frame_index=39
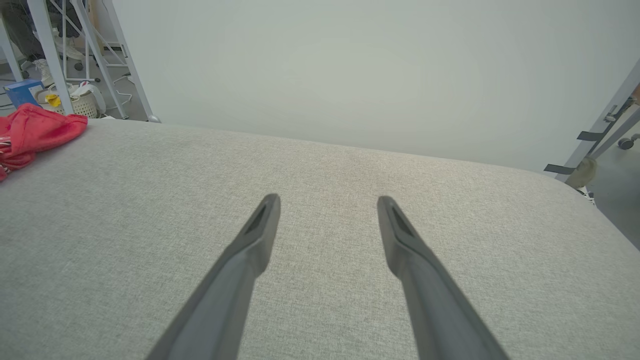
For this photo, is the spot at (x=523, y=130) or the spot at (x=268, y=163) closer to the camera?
The spot at (x=268, y=163).
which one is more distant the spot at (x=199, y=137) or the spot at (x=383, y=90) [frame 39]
The spot at (x=383, y=90).
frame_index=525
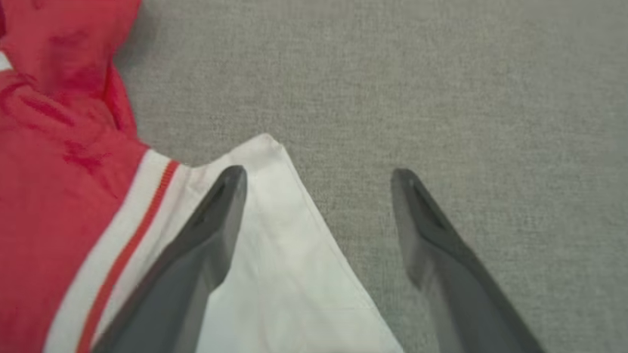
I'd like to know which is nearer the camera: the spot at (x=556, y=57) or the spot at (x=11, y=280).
The spot at (x=11, y=280).
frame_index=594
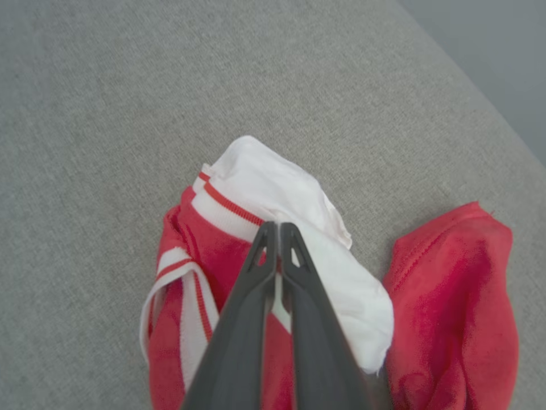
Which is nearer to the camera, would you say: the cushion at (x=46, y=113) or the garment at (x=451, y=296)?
The garment.
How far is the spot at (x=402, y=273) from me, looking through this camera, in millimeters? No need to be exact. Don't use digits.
One hundred forty-three millimetres.
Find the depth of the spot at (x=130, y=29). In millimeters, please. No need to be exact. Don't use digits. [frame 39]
Six hundred two millimetres.
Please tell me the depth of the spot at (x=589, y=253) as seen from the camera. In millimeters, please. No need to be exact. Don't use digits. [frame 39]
Two hundred sixty-six millimetres.
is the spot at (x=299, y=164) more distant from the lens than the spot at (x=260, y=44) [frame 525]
No.
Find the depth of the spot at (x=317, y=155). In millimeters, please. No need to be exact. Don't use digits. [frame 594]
One hundred seventy-three millimetres.
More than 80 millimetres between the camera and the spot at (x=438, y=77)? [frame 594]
Yes.
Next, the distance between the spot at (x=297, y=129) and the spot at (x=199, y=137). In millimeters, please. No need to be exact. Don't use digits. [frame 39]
Two hundred sixty-seven millimetres.
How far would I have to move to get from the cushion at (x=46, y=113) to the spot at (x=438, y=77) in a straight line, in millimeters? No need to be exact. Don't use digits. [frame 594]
Two hundred sixty-six millimetres.
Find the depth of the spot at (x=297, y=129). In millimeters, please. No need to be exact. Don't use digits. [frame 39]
Six hundred forty millimetres.
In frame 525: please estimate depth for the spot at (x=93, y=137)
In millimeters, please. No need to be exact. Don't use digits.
One hundred forty-two millimetres.
